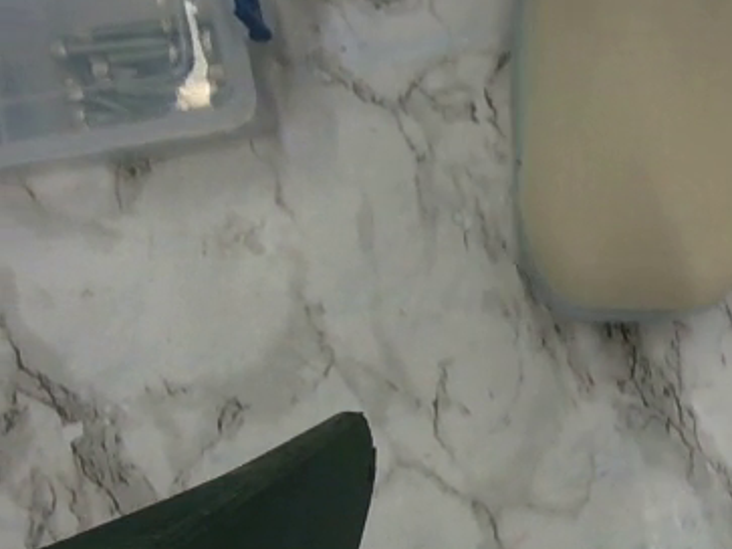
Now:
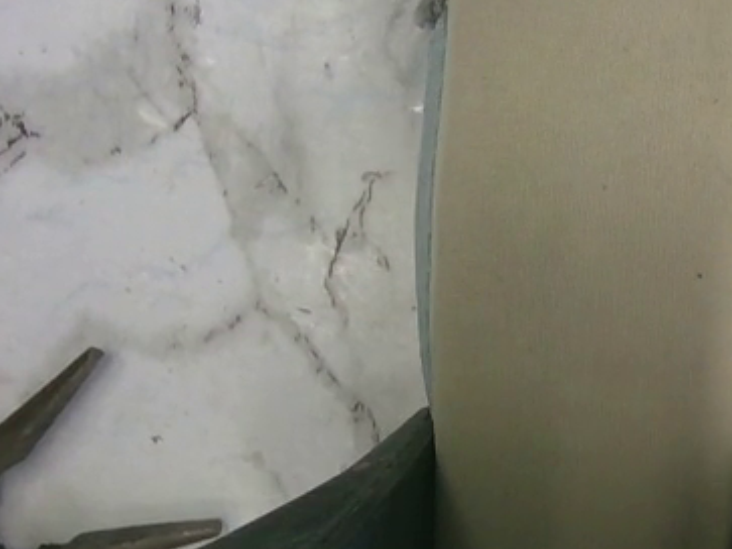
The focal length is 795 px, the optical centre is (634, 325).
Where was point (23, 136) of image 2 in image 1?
[240, 409]
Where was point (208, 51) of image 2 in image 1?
[332, 325]
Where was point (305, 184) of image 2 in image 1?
[407, 381]
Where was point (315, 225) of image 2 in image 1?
[419, 402]
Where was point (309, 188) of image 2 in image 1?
[410, 382]
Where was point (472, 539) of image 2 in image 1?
moved
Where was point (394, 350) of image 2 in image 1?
[486, 461]
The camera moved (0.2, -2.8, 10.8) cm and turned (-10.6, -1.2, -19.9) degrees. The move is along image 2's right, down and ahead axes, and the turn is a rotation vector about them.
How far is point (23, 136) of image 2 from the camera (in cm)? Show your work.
Match in image 1: (240, 409)
Lens distortion: too large to triangulate
Estimated depth ≈ 15.8 cm
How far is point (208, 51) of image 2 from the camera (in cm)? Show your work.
Match in image 1: (332, 325)
Lens distortion: small
With the camera's turn undone = (332, 325) rotated by (10.6, 1.2, 19.9) degrees = (386, 76)
Parallax in x = 386 - 208 = 178 px
Pixels from centre = 386 - 634 = -248 px
Depth = (focal length * move right - pixels from centre * move ahead) / parallax = (795 * 0.2 - (-248) * 10.8) / 178 = (159 - (-2678.4)) / 178 = 2837.4 / 178 = 15.9 cm
